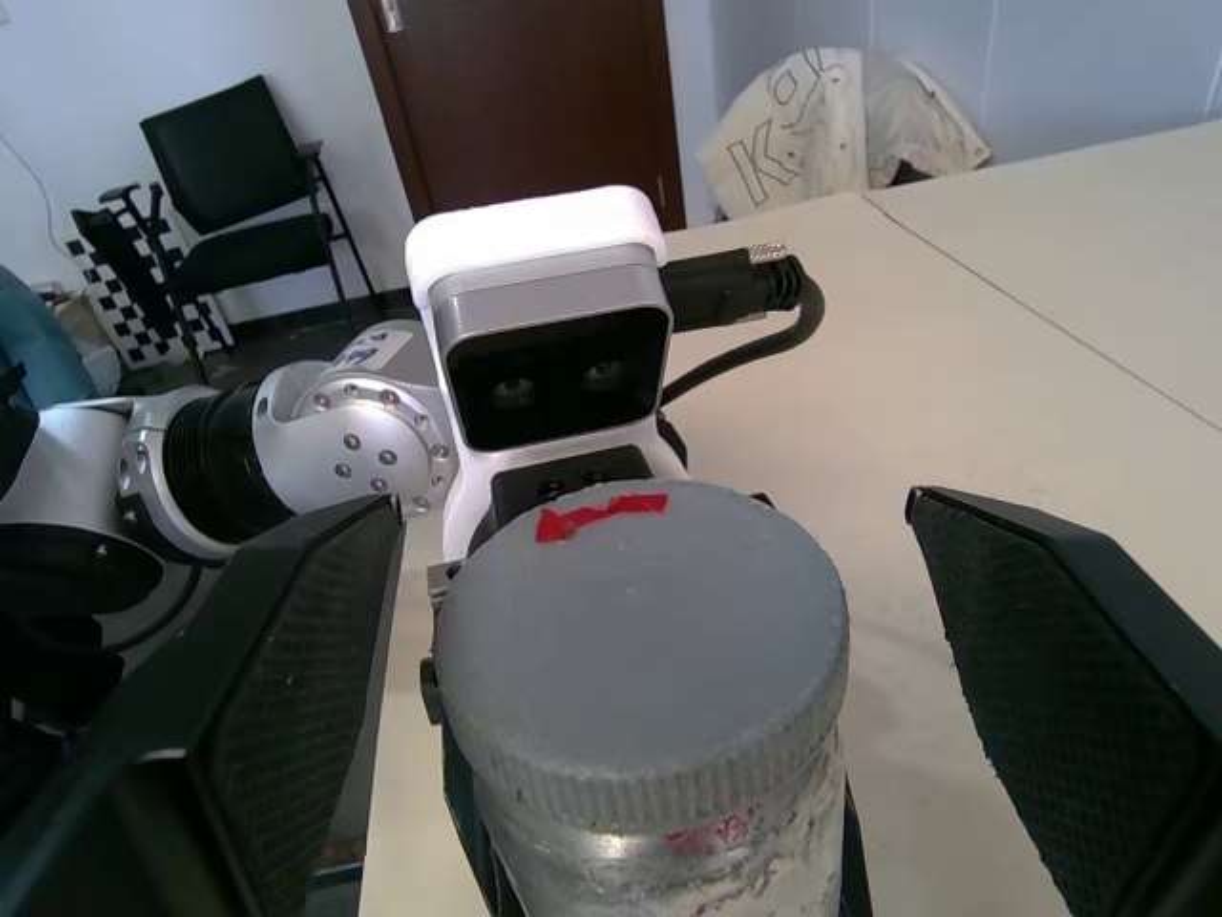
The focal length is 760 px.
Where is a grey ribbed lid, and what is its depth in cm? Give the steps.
Pixel: (642, 669)
Edges: (438, 657), (846, 657)
Size in the image = 846 − 438 = 408 px
Real size ≈ 4.3 cm
Depth = focal length × real size / size in the image = 760 × 4.3 / 408 = 8.0 cm
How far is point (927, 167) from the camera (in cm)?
110.7
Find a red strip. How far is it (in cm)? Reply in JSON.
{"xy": [558, 526], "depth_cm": 9.5}
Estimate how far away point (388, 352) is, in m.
0.242
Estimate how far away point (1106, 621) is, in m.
0.065
